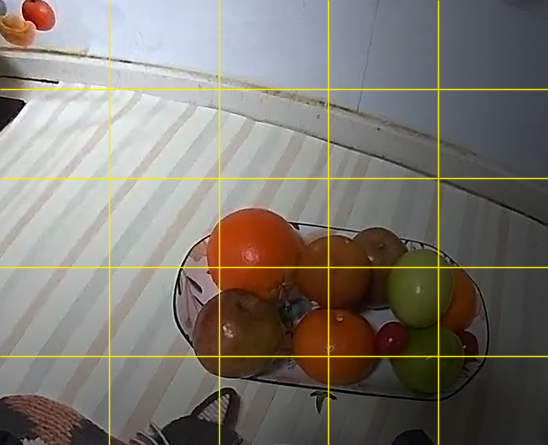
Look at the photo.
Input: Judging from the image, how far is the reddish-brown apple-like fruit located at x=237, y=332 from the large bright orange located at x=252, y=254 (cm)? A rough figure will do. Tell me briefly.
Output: Approximately 7 cm.
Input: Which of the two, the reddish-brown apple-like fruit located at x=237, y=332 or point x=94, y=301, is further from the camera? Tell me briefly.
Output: Point x=94, y=301, I'd say.
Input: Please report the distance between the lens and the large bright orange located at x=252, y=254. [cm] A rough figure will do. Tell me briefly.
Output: Looks like 35 cm.
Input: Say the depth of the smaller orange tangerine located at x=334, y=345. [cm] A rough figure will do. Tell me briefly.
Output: Maybe 33 cm.
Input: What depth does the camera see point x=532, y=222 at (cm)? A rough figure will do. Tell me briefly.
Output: 51 cm, roughly.
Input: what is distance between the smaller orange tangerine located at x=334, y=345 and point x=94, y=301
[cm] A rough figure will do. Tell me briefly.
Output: 22 cm
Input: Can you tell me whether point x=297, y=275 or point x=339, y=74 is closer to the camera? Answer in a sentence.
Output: Point x=297, y=275 is nearer.
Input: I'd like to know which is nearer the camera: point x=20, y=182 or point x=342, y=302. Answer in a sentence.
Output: Point x=342, y=302 is nearer the lens.
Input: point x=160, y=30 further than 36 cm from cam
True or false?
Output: True
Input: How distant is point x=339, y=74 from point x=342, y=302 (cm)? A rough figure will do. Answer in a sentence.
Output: The distance is about 28 cm.
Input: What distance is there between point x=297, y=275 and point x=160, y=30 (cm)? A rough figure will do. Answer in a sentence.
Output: They're about 37 cm apart.
